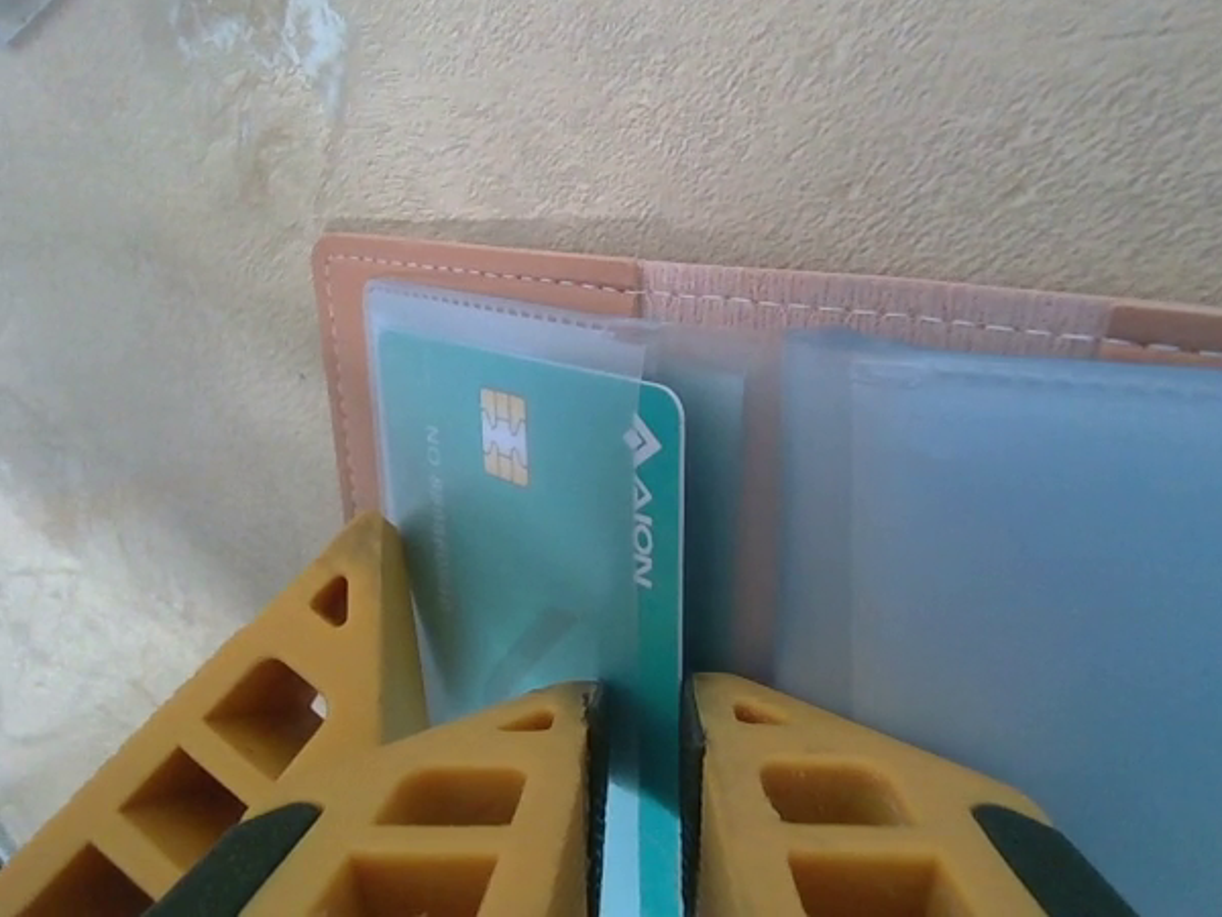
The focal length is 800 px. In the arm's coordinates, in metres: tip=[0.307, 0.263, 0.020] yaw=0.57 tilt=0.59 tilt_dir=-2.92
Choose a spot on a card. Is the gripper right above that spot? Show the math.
Card: pixel (544, 510)
Spot straight below the gripper: (646, 712)
Error right in the image ≈ -0.014 m
Error up in the image ≈ 0.022 m
Image right, in the arm's axes = (cos(yaw), sin(yaw)) = (cos(0.57), sin(0.57)) = (0.842, 0.540)
Image up, in the arm's axes = (-sin(yaw), cos(yaw)) = (-0.540, 0.842)
Move = error right * image right + error up * image up = -0.014 * (0.842, 0.540) + 0.022 * (-0.540, 0.842) = (-0.024, 0.011) m
New position = tip + move = (0.307, 0.263) + (-0.024, 0.011) = (0.283, 0.274) m
Length of the move = sqrt((-0.024)^2 + 0.011^2) = 0.026 m
Lined up (within 0.02 m)? 0.026 >= 0.02, so no
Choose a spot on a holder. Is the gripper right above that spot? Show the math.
Holder: pixel (481, 276)
Spot straight below the gripper: (646, 712)
Error right in the image ≈ -0.030 m
Error up in the image ≈ 0.048 m
Image right, in the arm's axes = (cos(yaw), sin(yaw)) = (cos(0.57), sin(0.57)) = (0.842, 0.540)
Image up, in the arm's axes = (-sin(yaw), cos(yaw)) = (-0.540, 0.842)
Move = error right * image right + error up * image up = -0.030 * (0.842, 0.540) + 0.048 * (-0.540, 0.842) = (-0.051, 0.024) m
New position = tip + move = (0.307, 0.263) + (-0.051, 0.024) = (0.256, 0.287) m
Length of the move = sqrt((-0.051)^2 + 0.024^2) = 0.056 m
Lined up (within 0.02 m)? 0.056 >= 0.02, so no
